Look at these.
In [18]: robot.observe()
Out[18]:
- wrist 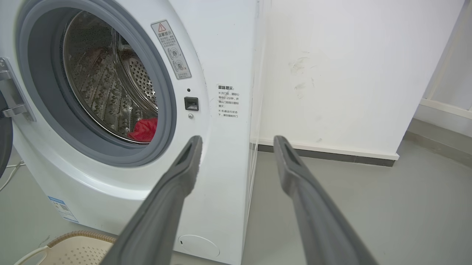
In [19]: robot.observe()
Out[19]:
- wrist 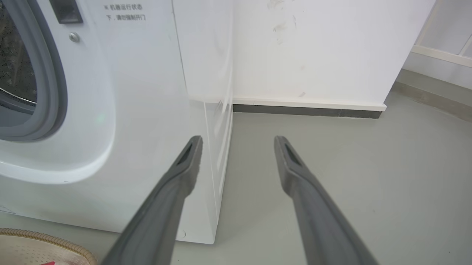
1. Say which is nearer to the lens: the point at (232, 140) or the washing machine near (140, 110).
the washing machine near (140, 110)
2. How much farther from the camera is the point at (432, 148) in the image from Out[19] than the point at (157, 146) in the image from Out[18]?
321 mm
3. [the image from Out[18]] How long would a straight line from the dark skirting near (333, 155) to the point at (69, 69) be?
about 1065 mm
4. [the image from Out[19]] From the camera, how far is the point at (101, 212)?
about 352 mm
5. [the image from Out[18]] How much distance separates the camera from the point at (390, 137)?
about 819 mm
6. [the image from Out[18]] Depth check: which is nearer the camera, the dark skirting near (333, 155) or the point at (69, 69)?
the point at (69, 69)
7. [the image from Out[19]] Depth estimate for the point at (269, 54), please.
about 715 mm
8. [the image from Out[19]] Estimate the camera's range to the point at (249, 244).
about 437 mm
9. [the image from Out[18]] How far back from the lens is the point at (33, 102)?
about 372 mm
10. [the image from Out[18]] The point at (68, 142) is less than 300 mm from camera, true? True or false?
false
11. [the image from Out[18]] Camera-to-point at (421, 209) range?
about 665 mm
